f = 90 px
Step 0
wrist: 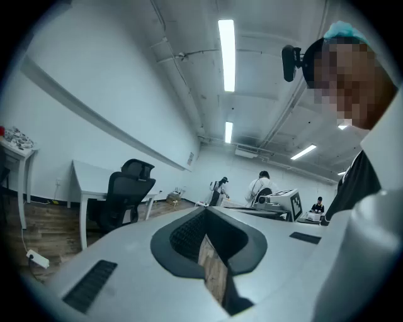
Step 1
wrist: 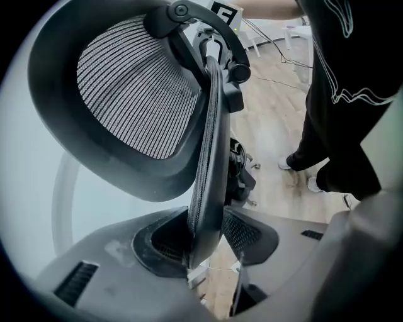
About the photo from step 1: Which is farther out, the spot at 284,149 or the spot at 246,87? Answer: spot at 246,87
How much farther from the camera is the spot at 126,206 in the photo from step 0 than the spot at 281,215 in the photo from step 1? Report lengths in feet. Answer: 0.4
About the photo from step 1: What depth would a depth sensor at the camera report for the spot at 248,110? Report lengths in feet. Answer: 4.0
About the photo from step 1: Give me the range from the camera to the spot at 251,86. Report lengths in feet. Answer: 4.3
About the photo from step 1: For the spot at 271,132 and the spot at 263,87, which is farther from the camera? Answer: spot at 263,87
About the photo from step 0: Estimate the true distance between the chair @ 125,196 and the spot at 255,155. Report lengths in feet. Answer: 13.6
